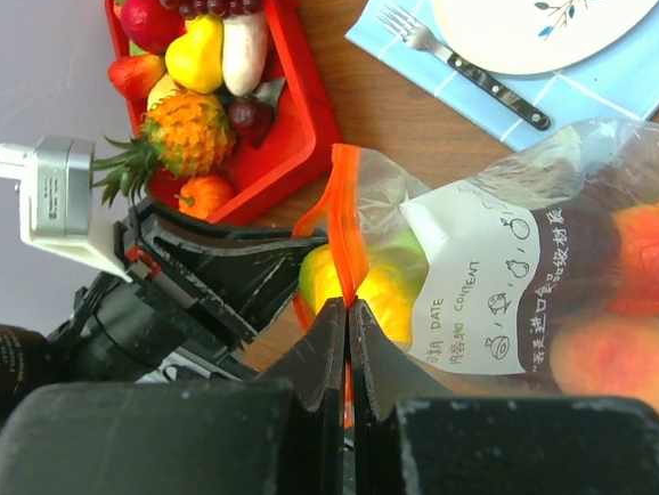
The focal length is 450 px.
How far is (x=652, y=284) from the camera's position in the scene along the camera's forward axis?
0.823 feet

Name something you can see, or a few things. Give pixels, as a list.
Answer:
- zip-top bag (617,159)

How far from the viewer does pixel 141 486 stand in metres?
0.029

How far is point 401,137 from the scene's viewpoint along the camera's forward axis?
1.530 ft

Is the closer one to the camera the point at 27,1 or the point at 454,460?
the point at 454,460

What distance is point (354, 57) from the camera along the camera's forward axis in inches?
19.82

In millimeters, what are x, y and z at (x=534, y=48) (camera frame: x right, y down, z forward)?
(176, -171, 375)

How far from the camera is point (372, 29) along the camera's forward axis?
0.479 metres

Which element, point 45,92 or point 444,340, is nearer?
point 444,340

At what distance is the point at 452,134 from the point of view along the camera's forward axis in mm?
432

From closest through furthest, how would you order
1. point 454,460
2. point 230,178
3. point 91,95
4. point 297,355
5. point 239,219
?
point 454,460
point 297,355
point 239,219
point 230,178
point 91,95

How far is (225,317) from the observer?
27.4cm

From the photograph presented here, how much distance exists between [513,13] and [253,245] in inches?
12.23

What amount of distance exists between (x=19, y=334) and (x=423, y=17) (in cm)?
43.0

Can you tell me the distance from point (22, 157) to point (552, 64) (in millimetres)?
379

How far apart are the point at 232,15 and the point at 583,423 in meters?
0.557

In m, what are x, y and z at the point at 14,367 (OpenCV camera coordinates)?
(-0.146, 0.056, 0.213)

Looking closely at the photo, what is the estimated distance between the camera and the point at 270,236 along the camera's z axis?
0.310m
